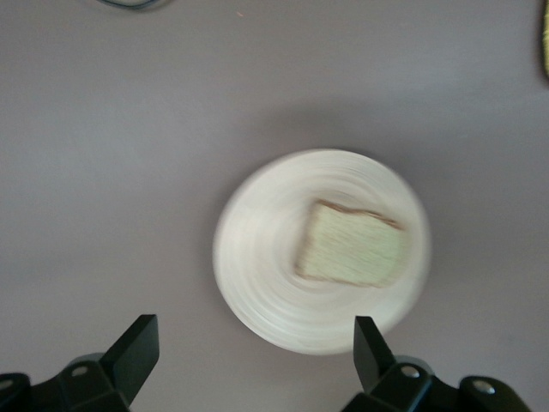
So if the toast at (352, 256) were to go to where the plate at (257, 275) is, what's that move in the camera's left/right, up/down and forward/back? left: 135 mm, down: 29 mm and forward: 5 mm
is the toast more than 300 mm across no
